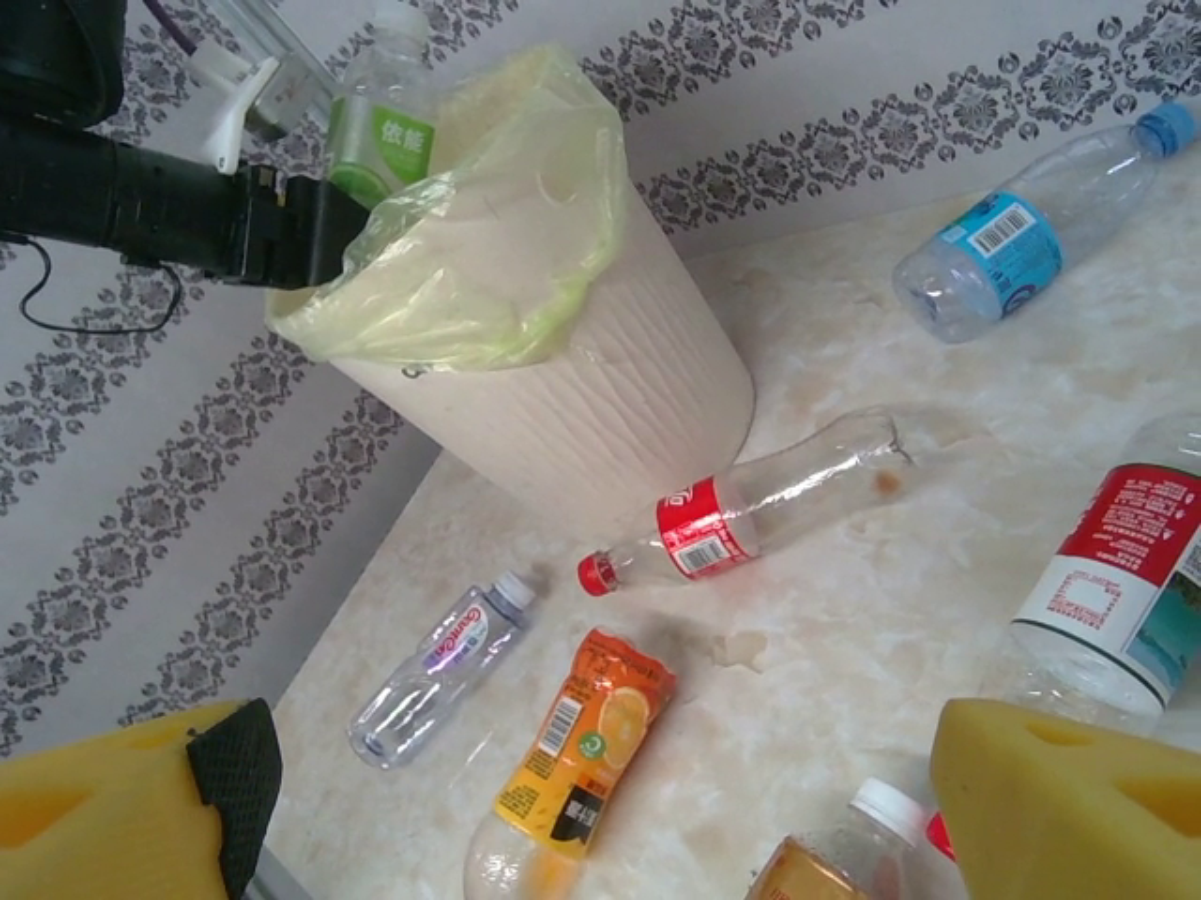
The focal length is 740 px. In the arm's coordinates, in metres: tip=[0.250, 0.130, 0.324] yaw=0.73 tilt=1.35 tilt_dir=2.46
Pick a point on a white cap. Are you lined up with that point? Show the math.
White cap: pixel (877, 797)
Going straight down, the gripper lands: below the picture
Gap right in the picture ≈ -0.039 m
Gap up in the picture ≈ 0.098 m
Picture right, in the arm's axes = (cos(yaw), sin(yaw)) = (cos(0.73), sin(0.73)) = (0.745, 0.667)
Picture up, in the arm's axes = (-sin(yaw), cos(yaw)) = (-0.667, 0.745)
Move = gap right × picture right + gap up × picture up = -0.039 × (0.745, 0.667) + 0.098 × (-0.667, 0.745) = (-0.094, 0.047) m
Goal = tip + move = (0.250, 0.130) + (-0.094, 0.047) = (0.156, 0.177) m
Distance to move = √((-0.094)² + 0.047²) = 0.105 m
Lined up (within 0.02 m)? 0.105 ≥ 0.02, so no
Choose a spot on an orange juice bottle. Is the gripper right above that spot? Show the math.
Orange juice bottle: pixel (528, 852)
Going straight down, the gripper lands: below the picture
Gap right in the picture ≈ -0.236 m
Gap up in the picture ≈ 0.117 m
Picture right, in the arm's axes = (cos(yaw), sin(yaw)) = (cos(0.73), sin(0.73)) = (0.745, 0.667)
Picture up, in the arm's axes = (-sin(yaw), cos(yaw)) = (-0.667, 0.745)
Move = gap right × picture right + gap up × picture up = -0.236 × (0.745, 0.667) + 0.117 × (-0.667, 0.745) = (-0.254, -0.070) m
Goal = tip + move = (0.250, 0.130) + (-0.254, -0.070) = (-0.004, 0.060) m
Distance to move = √((-0.254)² + (-0.070)²) = 0.263 m
Lined up (within 0.02 m)? 0.263 ≥ 0.02, so no
